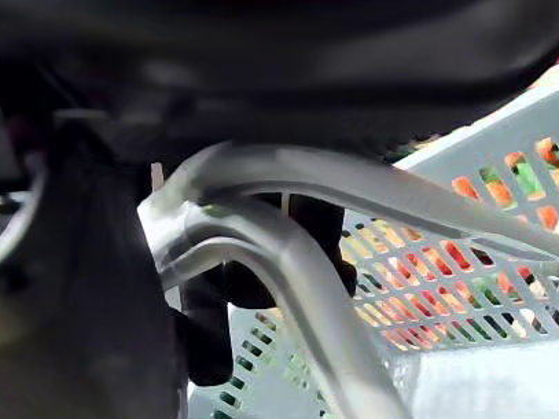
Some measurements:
The picture puts the handles at (282, 260) at a depth of 6.7 cm.
The depth of the surface at (298, 256) is 6.7 cm.
Measured from the camera, the surface at (212, 186) is 6.9 cm away.
The surface at (7, 337) has a depth from the camera of 5.0 cm.
Measured in 3D, the distance from the handles at (282, 260) to the surface at (278, 291) is 0.6 cm.
Between the surface at (278, 291) and the surface at (502, 368), the object deeper in the scene is the surface at (502, 368).
